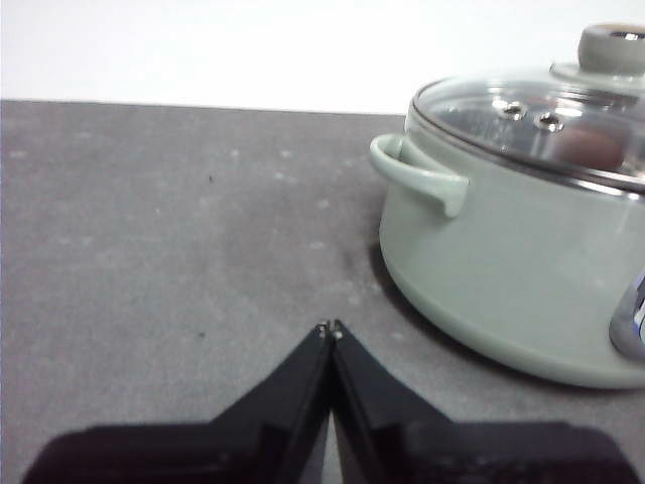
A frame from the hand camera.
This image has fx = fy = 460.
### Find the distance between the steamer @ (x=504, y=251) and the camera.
24.7 centimeters.

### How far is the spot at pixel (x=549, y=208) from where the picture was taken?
22.6 centimeters.

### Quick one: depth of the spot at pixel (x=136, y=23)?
65.7 centimeters.

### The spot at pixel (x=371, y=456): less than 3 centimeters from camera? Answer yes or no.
No.

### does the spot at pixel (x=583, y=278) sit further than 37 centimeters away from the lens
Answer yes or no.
No.

